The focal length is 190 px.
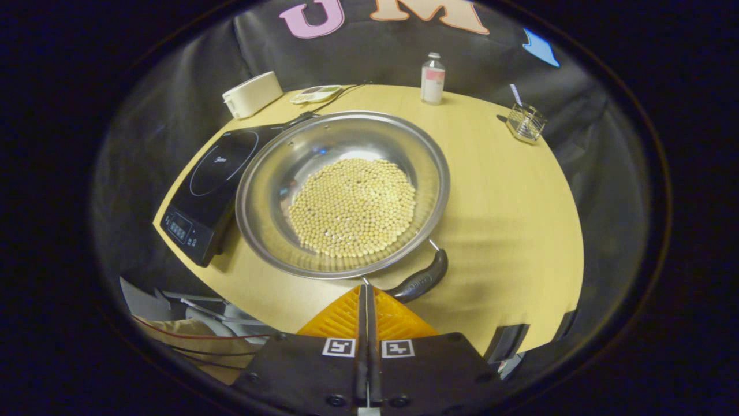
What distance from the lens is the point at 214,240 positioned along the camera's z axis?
0.637 ft

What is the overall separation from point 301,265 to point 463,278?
194 mm

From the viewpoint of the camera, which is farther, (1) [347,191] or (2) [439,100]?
(2) [439,100]

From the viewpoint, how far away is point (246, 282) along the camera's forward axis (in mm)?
211

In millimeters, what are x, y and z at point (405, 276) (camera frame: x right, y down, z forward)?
(43, 88, 211)

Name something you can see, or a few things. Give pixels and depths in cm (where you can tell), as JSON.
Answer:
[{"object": "small divided dish", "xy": [314, 93], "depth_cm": 50.4}, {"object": "table", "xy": [508, 231], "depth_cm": 22.3}, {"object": "glass holder", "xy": [525, 122]}, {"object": "toaster", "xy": [252, 94], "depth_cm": 44.0}, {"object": "bottle", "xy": [432, 79], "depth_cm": 34.8}, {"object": "cooktop", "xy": [213, 182], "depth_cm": 24.5}]

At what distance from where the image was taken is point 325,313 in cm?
9.7

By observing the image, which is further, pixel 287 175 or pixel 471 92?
pixel 471 92

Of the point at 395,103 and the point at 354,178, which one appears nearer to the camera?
the point at 354,178

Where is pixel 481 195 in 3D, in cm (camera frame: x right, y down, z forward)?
(18.0, -3.2, 26.1)

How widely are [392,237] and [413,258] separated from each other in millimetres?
40

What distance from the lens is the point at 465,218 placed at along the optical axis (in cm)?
24.4

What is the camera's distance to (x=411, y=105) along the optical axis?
43.3cm

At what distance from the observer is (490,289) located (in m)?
0.184

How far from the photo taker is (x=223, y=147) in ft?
1.001

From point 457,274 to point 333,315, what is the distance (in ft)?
0.560

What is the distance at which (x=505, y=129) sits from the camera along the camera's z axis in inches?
14.17

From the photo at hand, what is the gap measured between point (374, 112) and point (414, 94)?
37.1 cm
